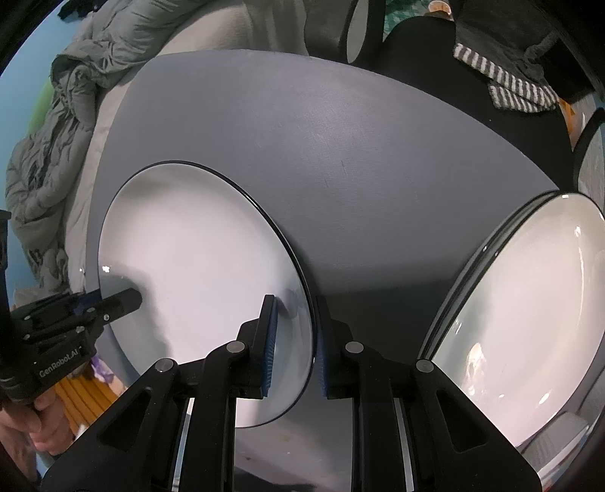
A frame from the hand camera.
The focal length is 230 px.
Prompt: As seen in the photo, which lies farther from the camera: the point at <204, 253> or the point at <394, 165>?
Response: the point at <204, 253>

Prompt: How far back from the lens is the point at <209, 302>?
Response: about 136mm

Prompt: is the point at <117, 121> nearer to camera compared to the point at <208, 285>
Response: nope

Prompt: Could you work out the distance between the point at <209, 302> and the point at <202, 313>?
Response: about 11mm

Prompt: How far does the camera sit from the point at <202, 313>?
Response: about 139mm

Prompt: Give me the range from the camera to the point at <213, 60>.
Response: about 123mm

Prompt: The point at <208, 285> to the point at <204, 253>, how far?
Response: about 20mm

